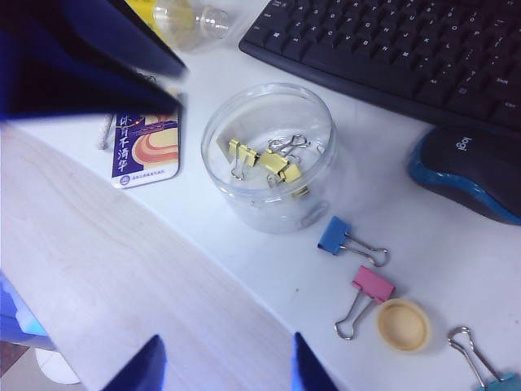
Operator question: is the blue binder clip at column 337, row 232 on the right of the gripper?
Yes.
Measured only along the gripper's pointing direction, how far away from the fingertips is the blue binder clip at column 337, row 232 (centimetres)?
16.1
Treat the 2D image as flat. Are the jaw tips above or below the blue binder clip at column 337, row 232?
Below.
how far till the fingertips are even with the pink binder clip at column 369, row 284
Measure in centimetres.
12.4
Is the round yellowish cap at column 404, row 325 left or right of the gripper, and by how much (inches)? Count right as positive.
+3.8
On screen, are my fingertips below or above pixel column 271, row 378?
Above.
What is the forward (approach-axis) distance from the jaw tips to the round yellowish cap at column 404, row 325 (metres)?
0.100
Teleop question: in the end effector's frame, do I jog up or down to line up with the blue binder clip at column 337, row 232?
down
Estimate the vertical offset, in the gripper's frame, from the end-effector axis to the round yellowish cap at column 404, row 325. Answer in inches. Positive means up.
-4.6
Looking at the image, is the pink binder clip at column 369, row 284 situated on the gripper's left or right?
right
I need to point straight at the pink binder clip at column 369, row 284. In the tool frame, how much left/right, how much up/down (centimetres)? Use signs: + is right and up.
(+7.8, -10.4)
